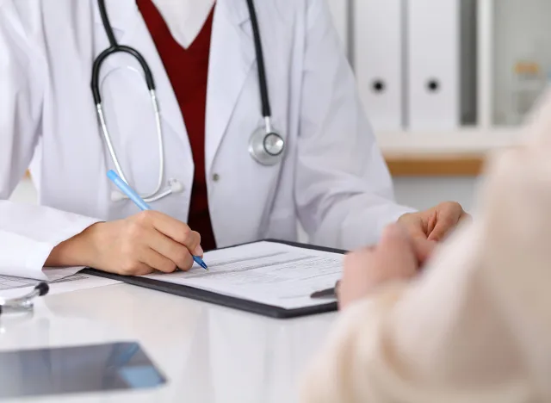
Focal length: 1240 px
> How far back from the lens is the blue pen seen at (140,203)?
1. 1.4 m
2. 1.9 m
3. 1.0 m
1
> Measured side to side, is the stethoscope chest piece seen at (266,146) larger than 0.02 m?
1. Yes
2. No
1
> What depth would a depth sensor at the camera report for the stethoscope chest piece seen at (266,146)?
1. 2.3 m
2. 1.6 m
2
